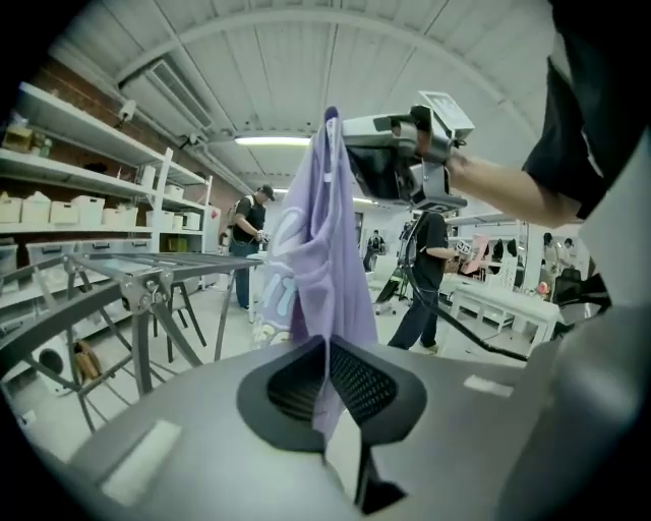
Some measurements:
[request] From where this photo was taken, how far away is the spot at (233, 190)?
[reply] approximately 391.4 cm
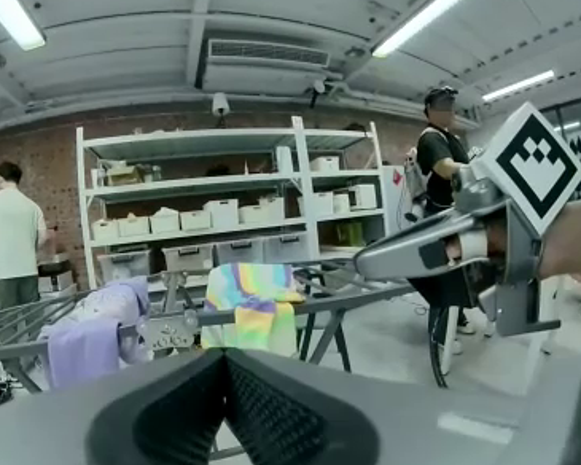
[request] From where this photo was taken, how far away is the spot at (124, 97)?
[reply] approximately 192.9 cm
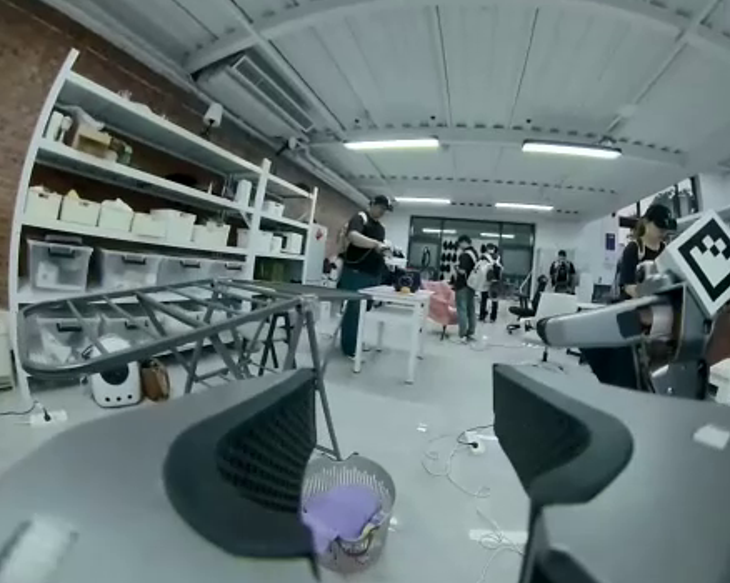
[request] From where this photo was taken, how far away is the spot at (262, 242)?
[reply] approximately 267.2 cm
